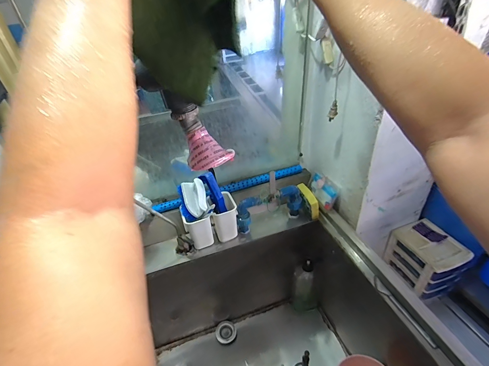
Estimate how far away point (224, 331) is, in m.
0.94
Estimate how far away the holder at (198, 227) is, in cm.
73.5
